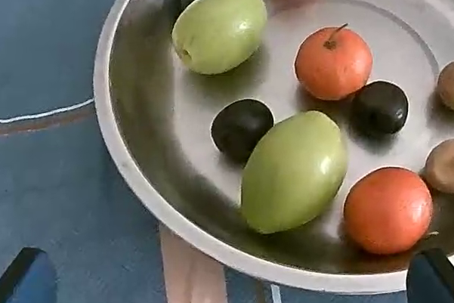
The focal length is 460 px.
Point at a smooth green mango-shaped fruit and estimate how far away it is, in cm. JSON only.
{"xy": [295, 171], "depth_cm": 17.3}
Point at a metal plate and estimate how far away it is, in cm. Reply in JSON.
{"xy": [425, 0], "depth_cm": 24.9}
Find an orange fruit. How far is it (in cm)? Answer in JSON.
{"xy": [387, 208], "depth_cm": 16.2}
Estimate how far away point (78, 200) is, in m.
0.208
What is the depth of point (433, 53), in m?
0.232
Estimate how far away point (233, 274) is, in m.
0.184
